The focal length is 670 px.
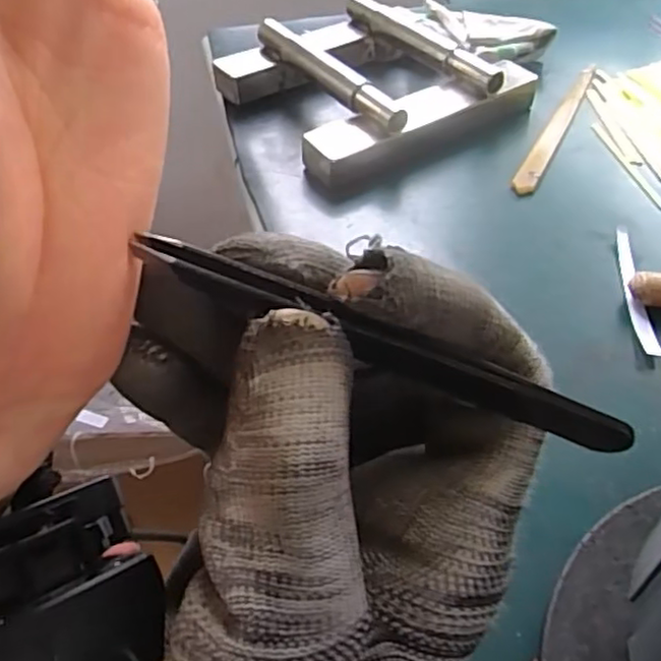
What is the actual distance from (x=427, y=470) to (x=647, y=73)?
0.58m

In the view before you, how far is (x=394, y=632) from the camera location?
11.9 cm

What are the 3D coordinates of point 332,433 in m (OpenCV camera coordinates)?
(0.000, 0.017, 0.111)

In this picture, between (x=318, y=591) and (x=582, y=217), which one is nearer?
(x=318, y=591)

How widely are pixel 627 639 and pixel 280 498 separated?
201 mm

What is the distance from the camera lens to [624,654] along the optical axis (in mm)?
242

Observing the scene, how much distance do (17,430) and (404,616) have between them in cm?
7.3

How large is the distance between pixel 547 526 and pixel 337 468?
0.21 meters

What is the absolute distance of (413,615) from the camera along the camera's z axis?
0.391 ft

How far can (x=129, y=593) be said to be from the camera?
0.14m

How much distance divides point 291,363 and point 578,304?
0.32 meters

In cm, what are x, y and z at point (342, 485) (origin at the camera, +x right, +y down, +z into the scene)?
(0.2, 2.6, 11.3)

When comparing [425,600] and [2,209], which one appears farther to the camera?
[425,600]

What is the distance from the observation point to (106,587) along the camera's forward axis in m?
0.13

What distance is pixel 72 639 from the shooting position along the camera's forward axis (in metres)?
0.13

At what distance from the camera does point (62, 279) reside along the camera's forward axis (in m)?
0.10

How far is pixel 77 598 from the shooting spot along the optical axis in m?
0.13

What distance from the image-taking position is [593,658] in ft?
0.79

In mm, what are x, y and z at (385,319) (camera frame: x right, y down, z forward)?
(9, -2, 115)

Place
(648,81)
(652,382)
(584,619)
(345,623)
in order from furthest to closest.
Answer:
(648,81), (652,382), (584,619), (345,623)

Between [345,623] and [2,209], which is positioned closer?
[2,209]

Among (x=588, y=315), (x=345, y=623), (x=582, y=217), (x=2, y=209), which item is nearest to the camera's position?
(x=2, y=209)

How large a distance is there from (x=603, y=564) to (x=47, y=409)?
0.762ft
